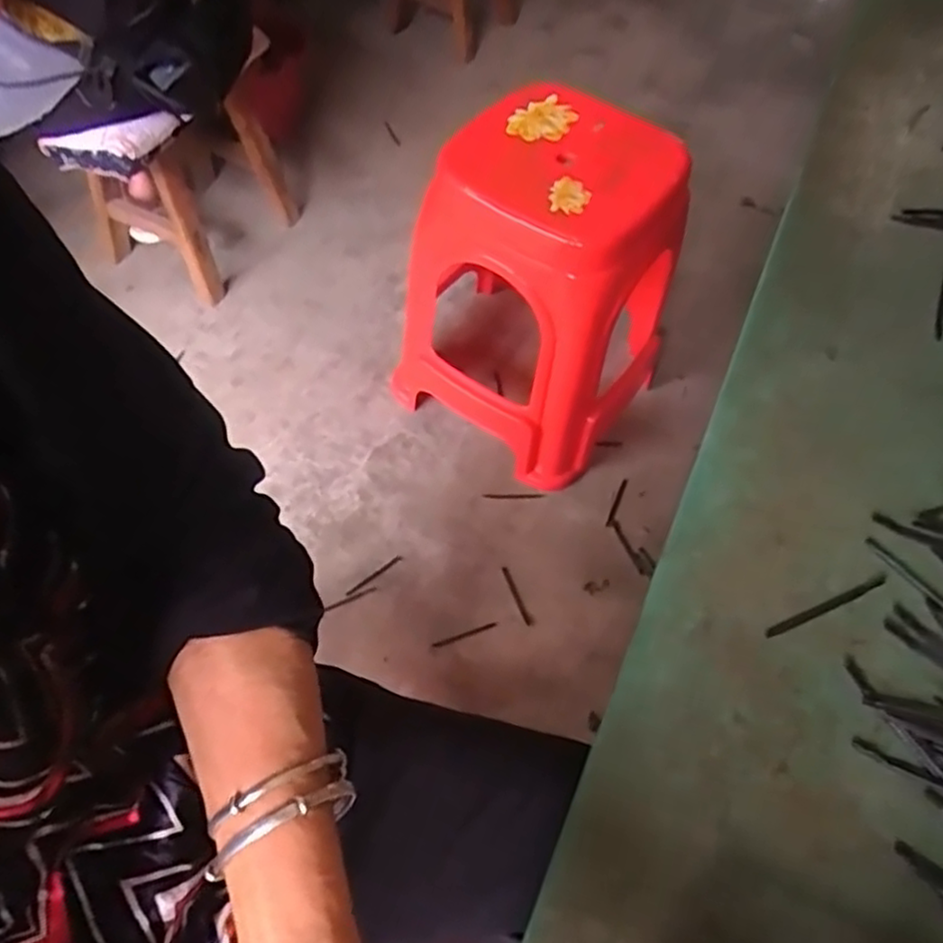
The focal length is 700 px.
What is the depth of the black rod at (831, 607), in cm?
48.0
